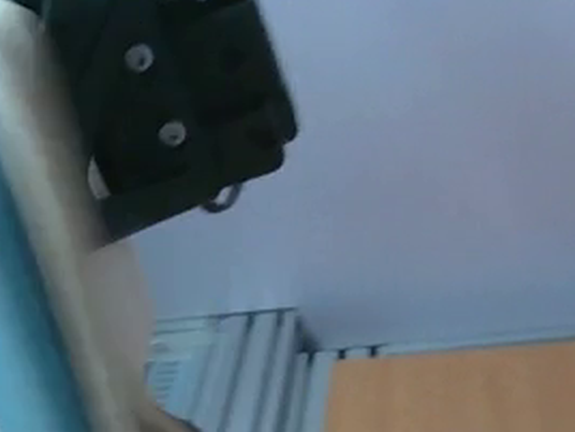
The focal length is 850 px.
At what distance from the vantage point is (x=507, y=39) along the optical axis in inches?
25.50

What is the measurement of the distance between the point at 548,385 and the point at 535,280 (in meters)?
0.123

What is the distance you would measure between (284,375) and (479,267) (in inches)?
7.93

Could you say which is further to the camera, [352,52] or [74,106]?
[352,52]

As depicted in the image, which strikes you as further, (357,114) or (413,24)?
(357,114)

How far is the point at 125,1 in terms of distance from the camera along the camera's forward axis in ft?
0.688

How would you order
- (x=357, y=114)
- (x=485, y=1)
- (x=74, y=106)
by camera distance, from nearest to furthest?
(x=74, y=106) < (x=485, y=1) < (x=357, y=114)

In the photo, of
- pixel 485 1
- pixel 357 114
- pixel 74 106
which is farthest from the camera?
pixel 357 114

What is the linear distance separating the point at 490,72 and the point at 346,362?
0.278 meters

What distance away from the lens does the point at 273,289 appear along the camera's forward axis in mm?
802

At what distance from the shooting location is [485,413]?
2.140 ft

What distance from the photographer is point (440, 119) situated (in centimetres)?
68.9

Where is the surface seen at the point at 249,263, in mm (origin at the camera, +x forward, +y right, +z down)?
(791, -34, 45)

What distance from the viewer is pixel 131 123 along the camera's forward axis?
0.215 metres

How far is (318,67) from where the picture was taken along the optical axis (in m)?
0.683

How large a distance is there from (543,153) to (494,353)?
17.5 cm

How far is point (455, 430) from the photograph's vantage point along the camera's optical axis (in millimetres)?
643

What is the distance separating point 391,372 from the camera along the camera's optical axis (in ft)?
2.365

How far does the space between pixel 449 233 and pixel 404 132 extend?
0.105 metres

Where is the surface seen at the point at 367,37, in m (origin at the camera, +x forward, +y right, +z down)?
(0.665, 0.063, -0.137)

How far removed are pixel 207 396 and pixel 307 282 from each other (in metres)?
0.141

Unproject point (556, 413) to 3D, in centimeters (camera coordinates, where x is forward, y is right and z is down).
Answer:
(63.4, 21.1, 15.4)
